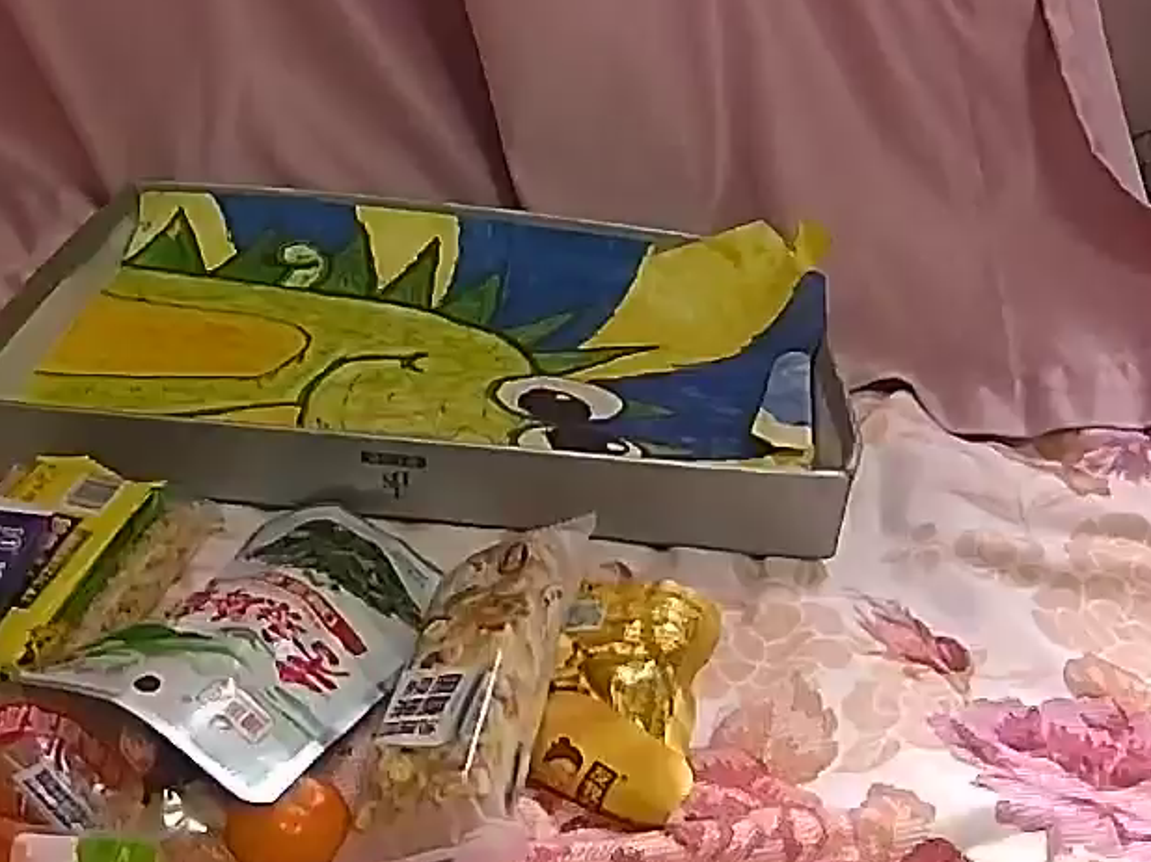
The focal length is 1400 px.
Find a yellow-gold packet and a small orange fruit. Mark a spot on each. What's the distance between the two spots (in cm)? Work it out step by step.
Yellow-gold packet: pixel (628, 700), depth ≈ 42.6 cm
Small orange fruit: pixel (293, 831), depth ≈ 37.4 cm
Gap across the image ≈ 10.4 cm
Depth gap = 42.6 − 37.4 = 5.2 cm
Total distance = √(gap across the image² + depth gap²) = √(10.4² + 5.2²) = 11.6 cm
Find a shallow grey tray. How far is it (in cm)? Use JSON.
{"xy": [386, 486], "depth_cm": 51.0}
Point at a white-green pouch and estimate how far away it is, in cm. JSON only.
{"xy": [265, 673], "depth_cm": 40.5}
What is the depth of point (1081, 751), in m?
0.431
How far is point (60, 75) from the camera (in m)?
0.668
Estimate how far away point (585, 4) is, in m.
0.654
